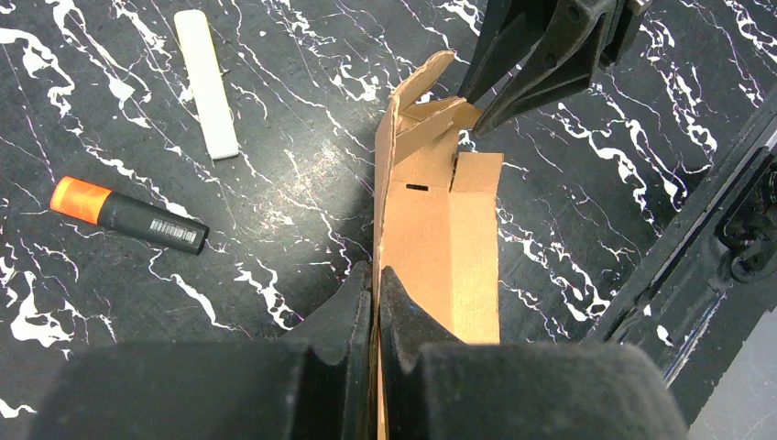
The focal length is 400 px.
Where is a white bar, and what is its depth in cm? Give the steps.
Pixel: (192, 29)
Edge pixels: (192, 87), (221, 80)
Span in pixels = √((221 - 192)² + (87 - 80)²) = 30 px
Real span ≈ 2.3 cm
Depth = focal length · real span / span in pixels = 400 · 2.3 / 30 = 30.7 cm
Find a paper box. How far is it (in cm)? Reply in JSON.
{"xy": [435, 183], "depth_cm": 34.5}
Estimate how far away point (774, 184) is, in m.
0.44
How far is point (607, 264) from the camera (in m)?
0.40
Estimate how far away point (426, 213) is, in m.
0.34
